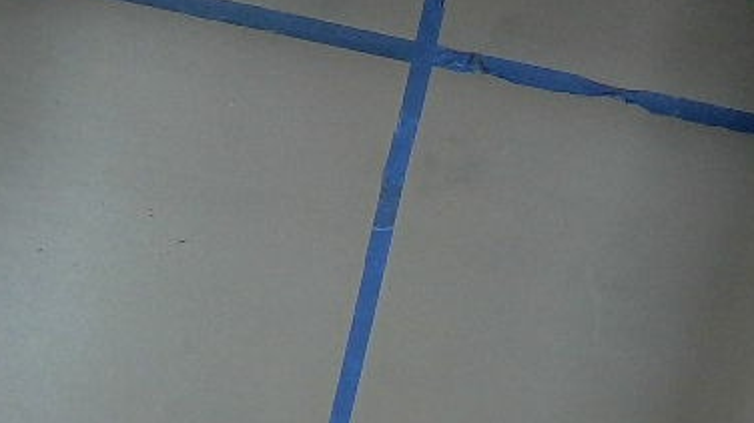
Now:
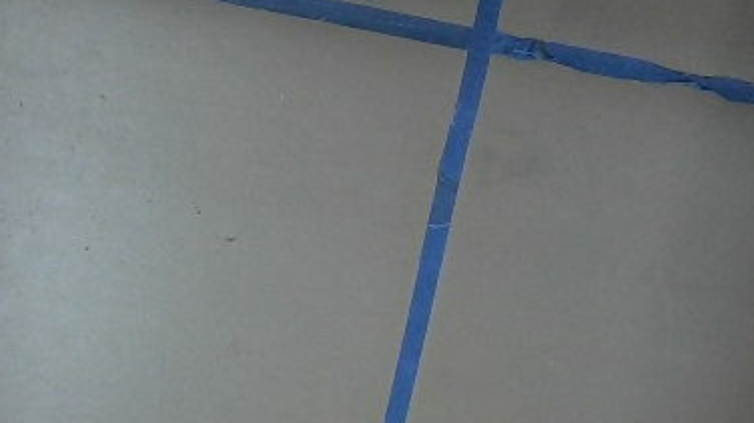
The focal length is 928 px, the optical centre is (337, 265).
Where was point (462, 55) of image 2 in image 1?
[405, 67]
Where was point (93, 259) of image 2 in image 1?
[46, 261]
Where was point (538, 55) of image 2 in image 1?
[476, 68]
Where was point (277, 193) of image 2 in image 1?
[228, 197]
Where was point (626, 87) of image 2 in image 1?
[558, 99]
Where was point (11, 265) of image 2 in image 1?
out of view
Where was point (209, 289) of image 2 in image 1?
[161, 290]
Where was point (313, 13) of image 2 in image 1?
[264, 24]
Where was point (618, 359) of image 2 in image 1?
[551, 356]
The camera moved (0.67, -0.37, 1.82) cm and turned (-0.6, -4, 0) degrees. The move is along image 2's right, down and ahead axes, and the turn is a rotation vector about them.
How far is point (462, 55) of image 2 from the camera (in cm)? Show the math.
Match in image 1: (405, 67)
Lens distortion: small
Corrected for the turn = (405, 67) rotated by (0.6, 4, 0) degrees = (471, 55)
Parallax in x = 471 - 462 = 9 px, too small to triangulate
Depth by eye: about 41.7 cm
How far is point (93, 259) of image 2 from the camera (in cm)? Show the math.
Match in image 1: (46, 261)
Lens distortion: small
Corrected for the turn = (46, 261) rotated by (0.6, 4, 0) degrees = (116, 251)
Parallax in x = 116 - 93 = 23 px
Pixels from centre = 116 - 337 = -221 px
Depth = (focal length * move right - pixels from centre * move ahead) / parallax = (928 * 0.67 - (-221) * 1.82) / 23 = (621.76 - (-402.22)) / 23 = 1023.98 / 23 = 44.5 cm
